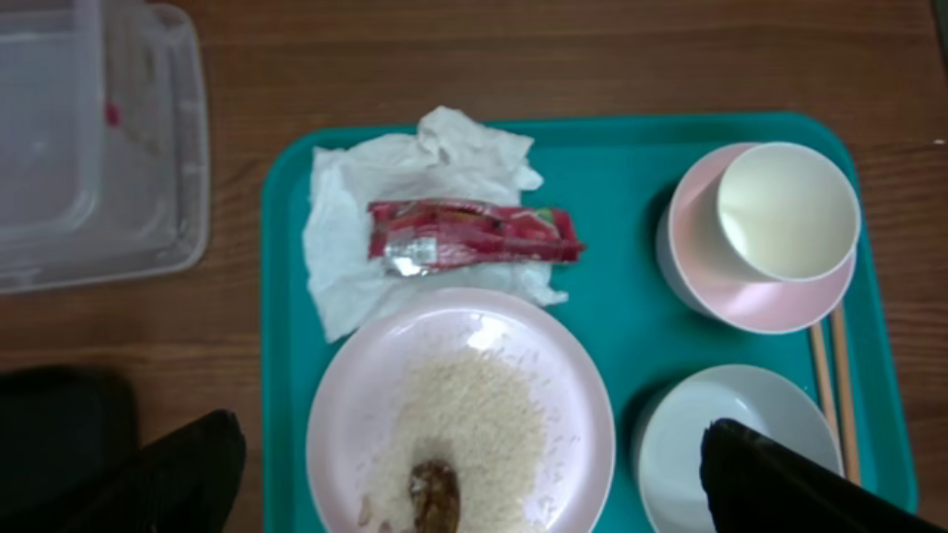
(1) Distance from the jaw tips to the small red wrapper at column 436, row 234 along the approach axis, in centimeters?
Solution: About 20.1cm along the axis.
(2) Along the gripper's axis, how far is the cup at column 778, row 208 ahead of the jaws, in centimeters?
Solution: I'd say 17.0cm.
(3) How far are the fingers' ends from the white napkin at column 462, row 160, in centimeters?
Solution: Roughly 23.6cm.
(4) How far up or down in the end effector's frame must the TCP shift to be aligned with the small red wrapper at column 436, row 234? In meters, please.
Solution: The gripper should go 0.038m down.
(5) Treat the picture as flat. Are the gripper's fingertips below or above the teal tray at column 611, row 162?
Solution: In the picture, the gripper's fingertips are below the teal tray at column 611, row 162.
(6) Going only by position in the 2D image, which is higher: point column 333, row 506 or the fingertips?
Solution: In the 2D image, the fingertips appear higher than point column 333, row 506.
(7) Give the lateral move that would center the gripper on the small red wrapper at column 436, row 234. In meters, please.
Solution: Just about 0.024m left.
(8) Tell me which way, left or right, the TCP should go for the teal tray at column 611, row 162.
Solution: Right, I think.
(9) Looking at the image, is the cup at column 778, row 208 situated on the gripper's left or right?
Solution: That's right.
